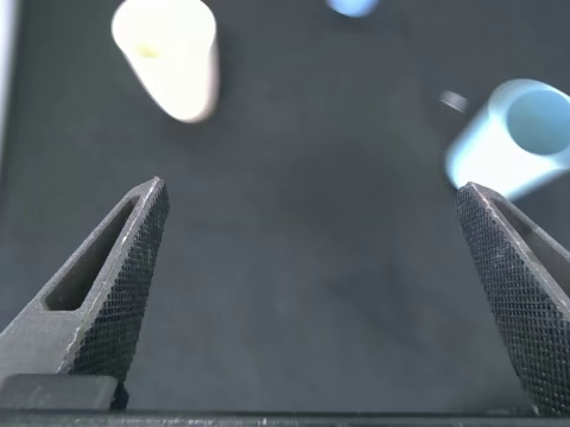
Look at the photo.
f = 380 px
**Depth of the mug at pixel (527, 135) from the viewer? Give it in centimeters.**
It's roughly 34.9 centimeters from the lens.

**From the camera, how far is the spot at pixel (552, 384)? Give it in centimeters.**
About 7.8 centimeters.

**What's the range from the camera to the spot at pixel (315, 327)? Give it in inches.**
12.9 inches or so.

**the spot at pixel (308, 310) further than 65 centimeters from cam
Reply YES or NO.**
NO

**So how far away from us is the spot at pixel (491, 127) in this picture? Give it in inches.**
I'd estimate 11.9 inches.

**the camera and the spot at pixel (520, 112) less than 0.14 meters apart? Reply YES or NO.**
NO

